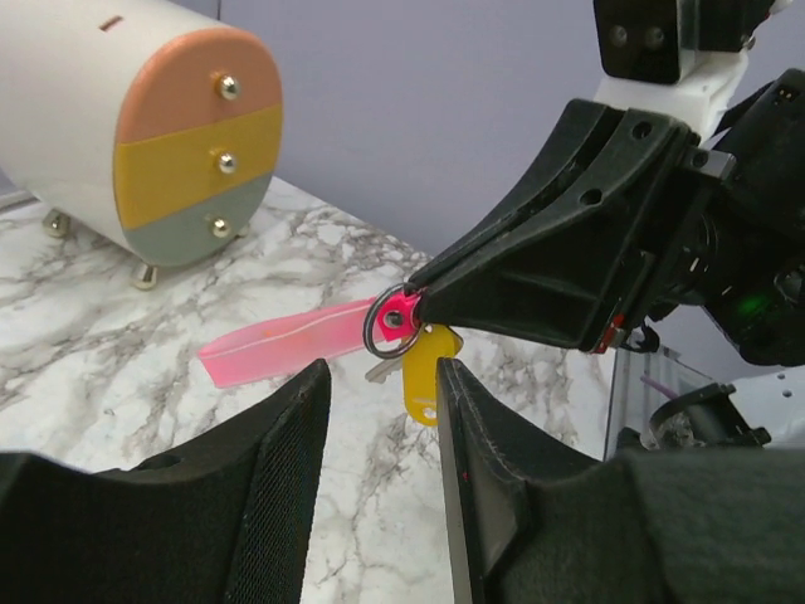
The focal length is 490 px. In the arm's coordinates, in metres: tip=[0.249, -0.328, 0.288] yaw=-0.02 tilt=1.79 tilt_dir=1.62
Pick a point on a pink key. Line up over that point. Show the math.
Pink key: at (302, 344)
Where the gripper would land: below the image
Error right in the image: about -0.026 m
Error up in the image: about 0.034 m
Image right, in the arm's axes = (cos(yaw), sin(yaw)) = (cos(-0.02), sin(-0.02)) = (1.000, -0.020)
Image up, in the arm's axes = (-sin(yaw), cos(yaw)) = (0.020, 1.000)
Move = error right * image right + error up * image up = -0.026 * (1.000, -0.020) + 0.034 * (0.020, 1.000) = (-0.025, 0.035) m
New position = tip + move = (0.249, -0.328) + (-0.025, 0.035) = (0.224, -0.293) m
Distance to move = sqrt((-0.025)^2 + 0.035^2) = 0.043 m
Lined up to begin with (within 0.02 m)? 0.043 >= 0.02, so no
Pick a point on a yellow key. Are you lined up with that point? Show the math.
Yellow key: at (425, 375)
Where the gripper would land: below the image
Error right in the image: about 0.025 m
Error up in the image: about 0.037 m
Image right, in the arm's axes = (cos(yaw), sin(yaw)) = (cos(-0.02), sin(-0.02)) = (1.000, -0.020)
Image up, in the arm's axes = (-sin(yaw), cos(yaw)) = (0.020, 1.000)
Move = error right * image right + error up * image up = 0.025 * (1.000, -0.020) + 0.037 * (0.020, 1.000) = (0.026, 0.036) m
New position = tip + move = (0.249, -0.328) + (0.026, 0.036) = (0.275, -0.292) m
Distance to move = sqrt(0.026^2 + 0.036^2) = 0.044 m
Lined up (within 0.02 m)? 0.044 >= 0.02, so no
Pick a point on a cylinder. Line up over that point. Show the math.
Cylinder: at (164, 126)
Where the gripper would land: below the image
Error right in the image: about -0.184 m
Error up in the image: about 0.319 m
Image right, in the arm's axes = (cos(yaw), sin(yaw)) = (cos(-0.02), sin(-0.02)) = (1.000, -0.020)
Image up, in the arm's axes = (-sin(yaw), cos(yaw)) = (0.020, 1.000)
Move = error right * image right + error up * image up = -0.184 * (1.000, -0.020) + 0.319 * (0.020, 1.000) = (-0.178, 0.323) m
New position = tip + move = (0.249, -0.328) + (-0.178, 0.323) = (0.071, -0.005) m
Distance to move = sqrt((-0.178)^2 + 0.323^2) = 0.369 m
Lined up to begin with (within 0.02 m)? 0.369 >= 0.02, so no
